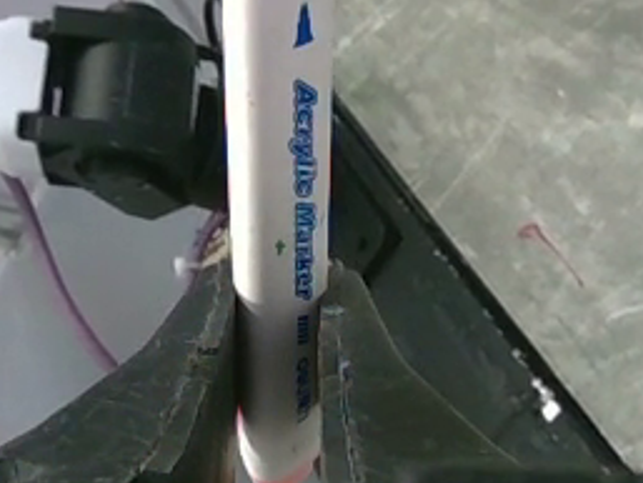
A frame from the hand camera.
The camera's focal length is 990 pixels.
What's nearer the camera in this picture, the surface at [311, 404] or the surface at [213, 244]?
surface at [311, 404]
Say the depth of the surface at [321, 233]. I need it in centimeters. Digits only.
12.6
What's the distance to the surface at [619, 304] from the camera position? I need it in centimeters. Digits only.
36.6
Taking depth into account, what's the distance between the surface at [519, 101] and the surface at [126, 261]? I need it in centimeters. Digits only.
34.2
What's the distance to the surface at [126, 261] from the camera position? I need it in centimeters. Digits only.
67.5
Determine whether the surface at [519, 101] is located at a distance greater than 30 centimetres from the camera.
yes
Camera distance of the surface at [96, 136]? I need it in centimeters. Digits only.
42.2
